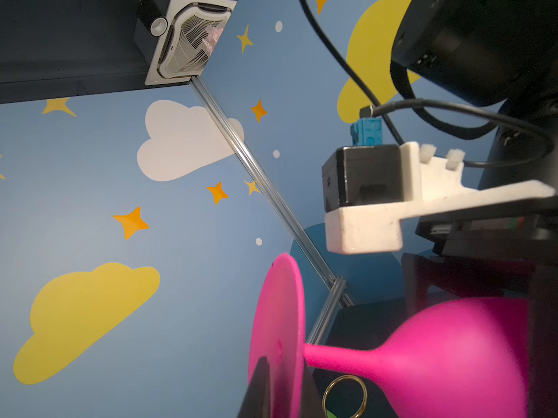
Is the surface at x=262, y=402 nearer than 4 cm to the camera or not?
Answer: Nope
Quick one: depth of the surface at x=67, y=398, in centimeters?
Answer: 35.6 cm
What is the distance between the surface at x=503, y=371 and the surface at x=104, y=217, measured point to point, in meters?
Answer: 0.616 m
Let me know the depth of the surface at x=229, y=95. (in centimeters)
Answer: 79.5 cm
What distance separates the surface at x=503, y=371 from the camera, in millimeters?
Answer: 91 mm
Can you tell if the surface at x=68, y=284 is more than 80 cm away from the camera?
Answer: Nope
